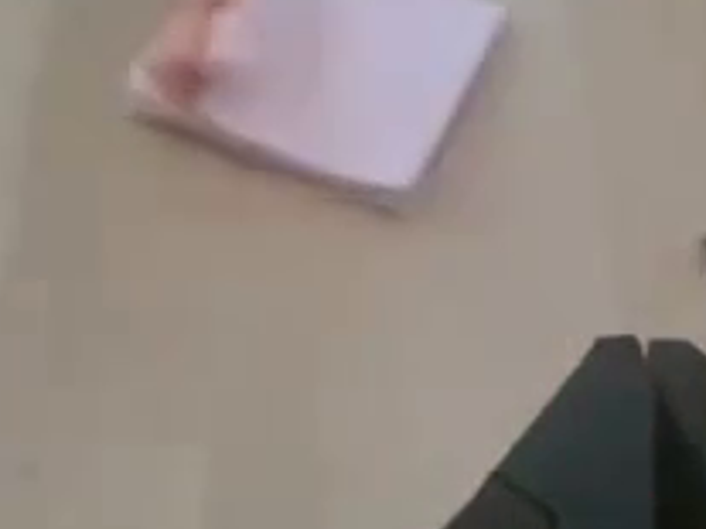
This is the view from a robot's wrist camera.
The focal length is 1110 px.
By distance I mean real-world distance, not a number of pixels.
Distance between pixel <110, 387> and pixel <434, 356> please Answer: Roughly 69mm
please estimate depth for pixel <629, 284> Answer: Roughly 262mm
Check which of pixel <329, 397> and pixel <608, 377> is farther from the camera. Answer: Pixel <329, 397>
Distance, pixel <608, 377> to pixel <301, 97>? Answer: Roughly 195mm
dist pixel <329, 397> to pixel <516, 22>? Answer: Roughly 131mm
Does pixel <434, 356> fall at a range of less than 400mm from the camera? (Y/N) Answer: Y
